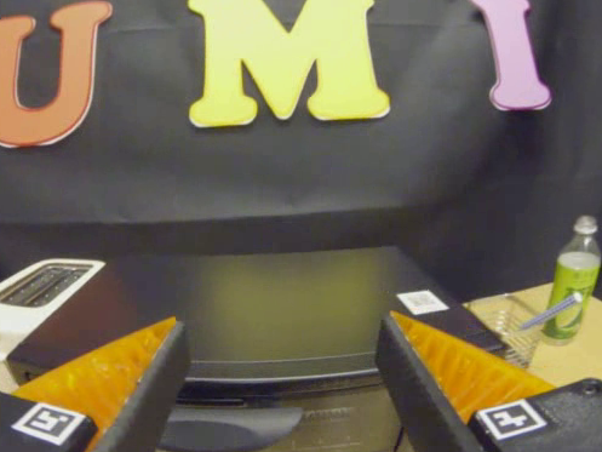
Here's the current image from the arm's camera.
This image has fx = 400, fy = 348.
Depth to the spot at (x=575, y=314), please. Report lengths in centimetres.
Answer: 38.5 centimetres
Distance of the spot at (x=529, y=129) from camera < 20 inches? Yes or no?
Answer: no
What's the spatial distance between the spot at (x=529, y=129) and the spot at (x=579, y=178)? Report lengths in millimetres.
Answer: 193 millimetres
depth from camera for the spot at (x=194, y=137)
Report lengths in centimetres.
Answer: 59.9 centimetres
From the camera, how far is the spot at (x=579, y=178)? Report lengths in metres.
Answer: 0.713 metres
